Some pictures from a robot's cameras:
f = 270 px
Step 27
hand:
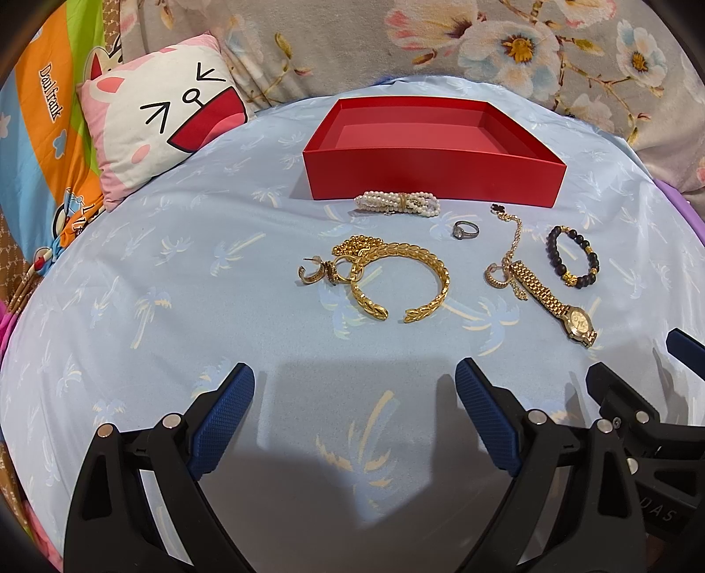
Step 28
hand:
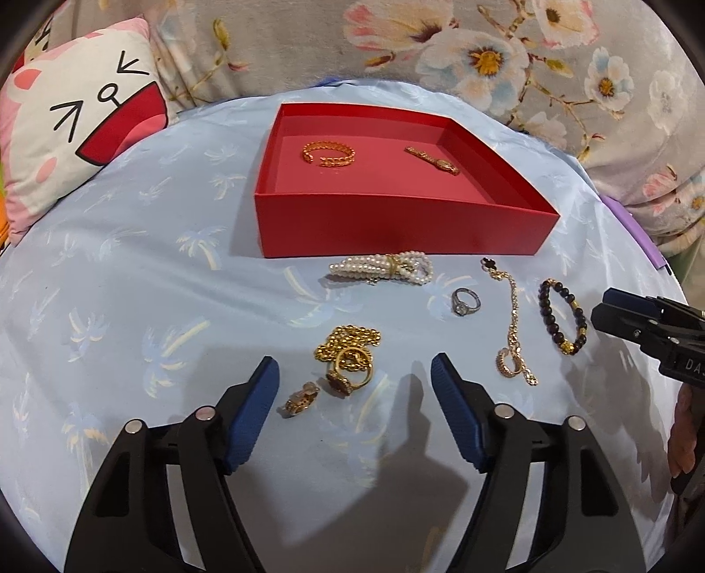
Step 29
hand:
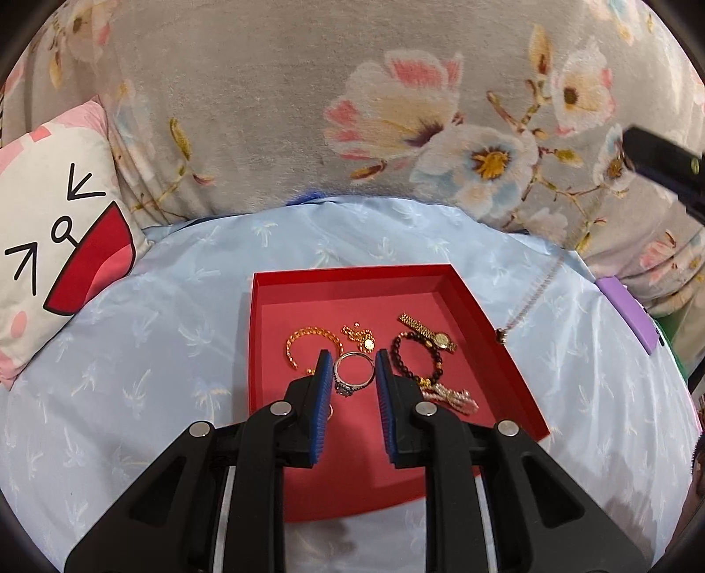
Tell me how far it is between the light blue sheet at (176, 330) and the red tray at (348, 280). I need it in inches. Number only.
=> 8.5
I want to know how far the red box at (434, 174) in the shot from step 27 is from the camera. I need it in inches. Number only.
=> 8.1
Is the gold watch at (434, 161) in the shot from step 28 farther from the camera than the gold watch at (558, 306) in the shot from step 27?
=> Yep.
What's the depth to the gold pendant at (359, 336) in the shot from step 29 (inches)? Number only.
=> 11.6
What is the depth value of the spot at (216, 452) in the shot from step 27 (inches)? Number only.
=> 2.8
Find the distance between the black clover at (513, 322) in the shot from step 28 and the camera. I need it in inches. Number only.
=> 6.4
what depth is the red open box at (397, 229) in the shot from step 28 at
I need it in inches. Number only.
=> 6.8
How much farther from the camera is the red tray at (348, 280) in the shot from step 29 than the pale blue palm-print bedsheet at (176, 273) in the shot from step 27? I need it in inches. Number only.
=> 4.9
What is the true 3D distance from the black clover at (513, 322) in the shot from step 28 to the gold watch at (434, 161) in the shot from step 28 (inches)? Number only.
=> 9.1
